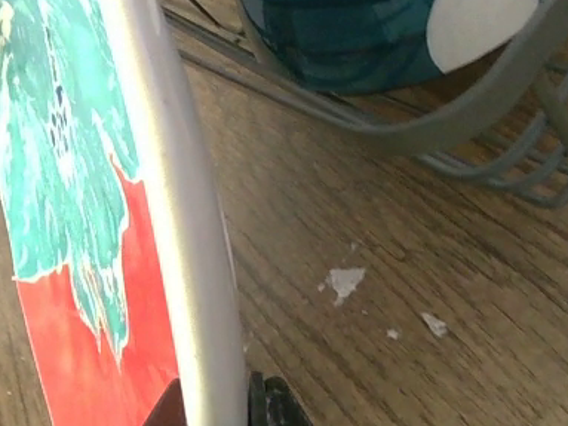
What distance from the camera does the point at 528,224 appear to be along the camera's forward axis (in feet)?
0.684

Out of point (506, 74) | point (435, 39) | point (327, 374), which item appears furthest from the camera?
point (327, 374)

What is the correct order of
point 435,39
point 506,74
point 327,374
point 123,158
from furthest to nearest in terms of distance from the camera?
point 327,374 → point 435,39 → point 123,158 → point 506,74

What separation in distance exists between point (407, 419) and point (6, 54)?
18.8 centimetres

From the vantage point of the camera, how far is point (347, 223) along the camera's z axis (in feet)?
0.832

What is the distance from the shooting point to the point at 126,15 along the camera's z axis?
0.206 feet

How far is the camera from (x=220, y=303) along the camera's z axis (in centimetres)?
6.5

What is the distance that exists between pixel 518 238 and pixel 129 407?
0.141 m

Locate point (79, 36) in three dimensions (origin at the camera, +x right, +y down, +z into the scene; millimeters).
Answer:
(-51, -44, 138)

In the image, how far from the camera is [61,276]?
0.676ft

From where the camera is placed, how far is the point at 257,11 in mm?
198

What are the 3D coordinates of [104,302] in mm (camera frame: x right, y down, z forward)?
(-52, 26, 164)

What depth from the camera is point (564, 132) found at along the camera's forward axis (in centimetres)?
13.6

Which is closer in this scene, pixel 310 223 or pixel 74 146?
pixel 74 146

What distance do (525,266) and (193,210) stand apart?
6.67 inches

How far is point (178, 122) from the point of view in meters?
0.064

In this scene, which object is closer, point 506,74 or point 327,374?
point 506,74

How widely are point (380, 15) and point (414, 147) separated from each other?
78 millimetres

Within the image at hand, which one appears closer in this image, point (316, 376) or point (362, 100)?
point (316, 376)

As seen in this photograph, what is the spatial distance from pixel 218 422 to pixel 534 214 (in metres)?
0.171

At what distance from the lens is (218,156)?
0.320 metres

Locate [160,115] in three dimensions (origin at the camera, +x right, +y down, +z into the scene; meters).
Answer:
(-0.014, -0.011, 0.063)
